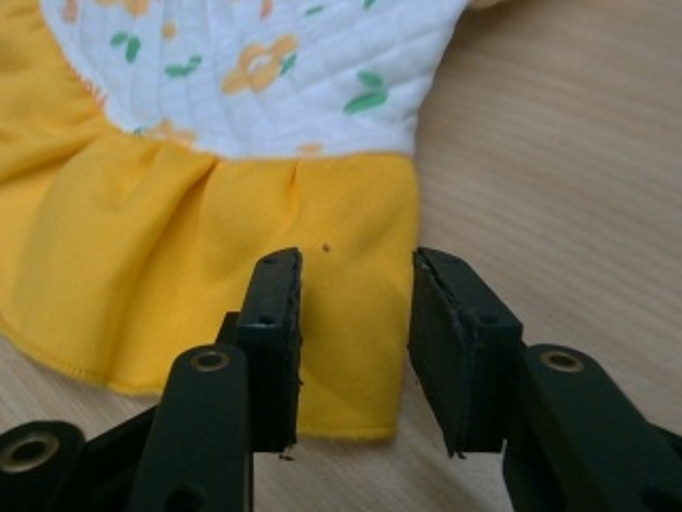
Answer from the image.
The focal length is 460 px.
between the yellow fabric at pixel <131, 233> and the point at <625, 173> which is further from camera point at <625, 173>
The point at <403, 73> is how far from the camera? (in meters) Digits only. 0.14
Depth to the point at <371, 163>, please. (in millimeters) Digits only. 134
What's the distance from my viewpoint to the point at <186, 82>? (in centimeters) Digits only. 17
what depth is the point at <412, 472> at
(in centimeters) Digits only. 11
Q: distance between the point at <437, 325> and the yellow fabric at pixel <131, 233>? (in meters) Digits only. 0.09
